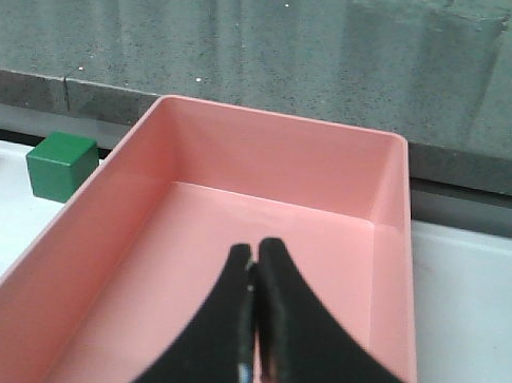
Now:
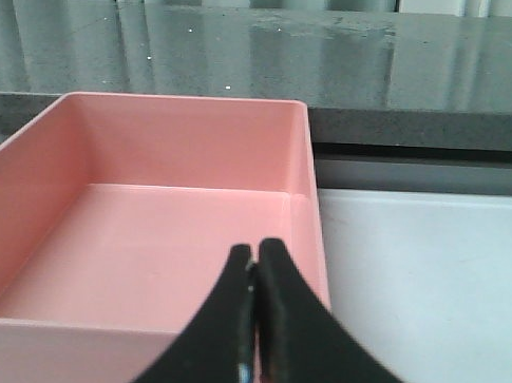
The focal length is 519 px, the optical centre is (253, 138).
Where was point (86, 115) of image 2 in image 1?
[178, 119]
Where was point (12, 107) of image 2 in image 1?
[107, 98]
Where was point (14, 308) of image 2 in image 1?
[100, 328]
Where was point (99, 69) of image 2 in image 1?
[194, 58]
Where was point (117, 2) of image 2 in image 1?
out of view
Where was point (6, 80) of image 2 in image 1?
[104, 68]
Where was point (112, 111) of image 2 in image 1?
[204, 119]
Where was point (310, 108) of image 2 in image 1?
[411, 142]
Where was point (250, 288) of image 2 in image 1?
on the gripper
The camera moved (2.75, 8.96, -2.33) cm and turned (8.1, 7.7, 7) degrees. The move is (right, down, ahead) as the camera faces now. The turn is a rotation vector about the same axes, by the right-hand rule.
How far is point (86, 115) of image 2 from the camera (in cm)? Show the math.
Match in image 1: (178, 119)
Lens distortion: small
With the camera's turn undone = (178, 119) rotated by (-8.1, -7.7, -7) degrees = (107, 207)
Shift in y = 207 - 115 = 92 px
Pixels from centre = 207 - 138 = 69 px
Depth = (focal length × move down - pixels from centre × move ahead) / shift = (519 × 8.96 - 69 × (-2.33)) / 92 = (4650.24 - (-160.77)) / 92 = 4811.01 / 92 = 52.3 cm
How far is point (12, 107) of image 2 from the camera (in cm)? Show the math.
Match in image 1: (107, 98)
Lens distortion: small
With the camera's turn undone = (107, 98) rotated by (-8.1, -7.7, -7) degrees = (29, 195)
Shift in y = 195 - 107 = 88 px
Pixels from centre = 195 - 138 = 57 px
Depth = (focal length × move down - pixels from centre × move ahead) / shift = (519 × 8.96 - 57 × (-2.33)) / 88 = (4650.24 - (-132.81)) / 88 = 4783.05 / 88 = 54.4 cm
